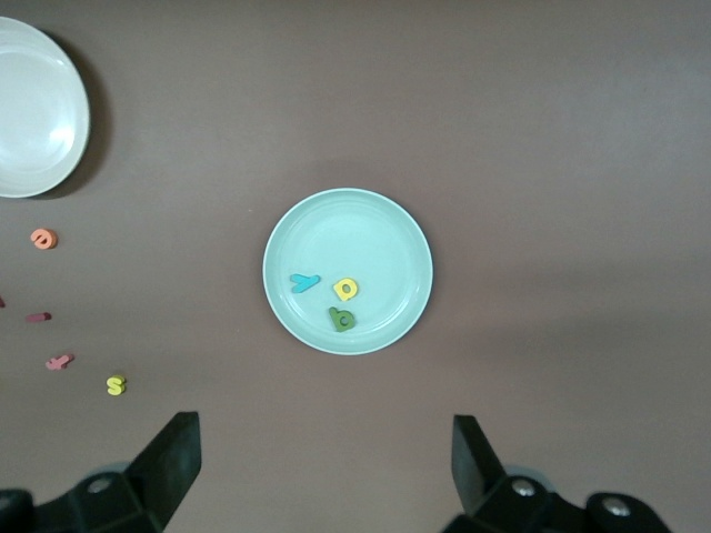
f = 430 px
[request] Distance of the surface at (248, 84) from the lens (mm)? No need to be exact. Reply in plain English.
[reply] Depth: 499 millimeters.
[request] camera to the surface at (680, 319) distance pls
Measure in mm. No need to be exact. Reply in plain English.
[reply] That's 513 millimeters.
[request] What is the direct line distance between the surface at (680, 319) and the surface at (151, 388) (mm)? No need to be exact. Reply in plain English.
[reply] Roughly 674 millimeters in a straight line.
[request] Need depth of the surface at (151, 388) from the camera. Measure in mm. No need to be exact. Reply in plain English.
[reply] 571 millimeters or so.
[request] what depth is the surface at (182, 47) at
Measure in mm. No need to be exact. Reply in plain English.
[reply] Roughly 497 millimeters.
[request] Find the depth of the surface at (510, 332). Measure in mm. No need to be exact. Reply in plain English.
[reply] 528 millimeters.
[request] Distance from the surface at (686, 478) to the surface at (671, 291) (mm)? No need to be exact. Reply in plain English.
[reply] Around 247 millimeters, point to point.
